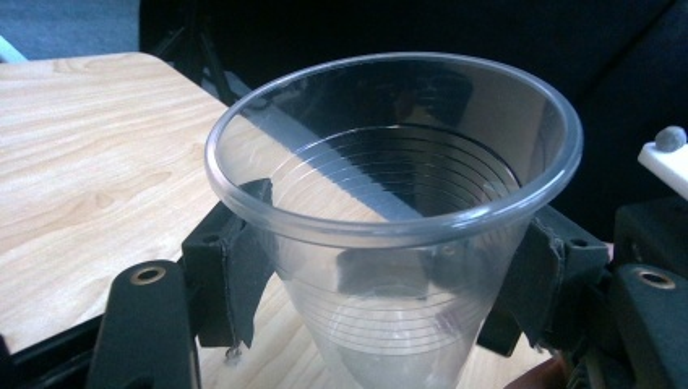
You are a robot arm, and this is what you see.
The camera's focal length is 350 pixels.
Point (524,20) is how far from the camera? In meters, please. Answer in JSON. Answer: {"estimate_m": 0.87}
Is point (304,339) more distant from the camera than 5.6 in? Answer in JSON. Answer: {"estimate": true}
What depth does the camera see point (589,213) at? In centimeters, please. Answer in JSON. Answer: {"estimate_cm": 97}
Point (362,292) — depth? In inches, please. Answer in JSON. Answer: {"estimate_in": 3}
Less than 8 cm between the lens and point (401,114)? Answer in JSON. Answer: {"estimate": false}
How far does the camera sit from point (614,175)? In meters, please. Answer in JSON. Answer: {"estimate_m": 0.91}
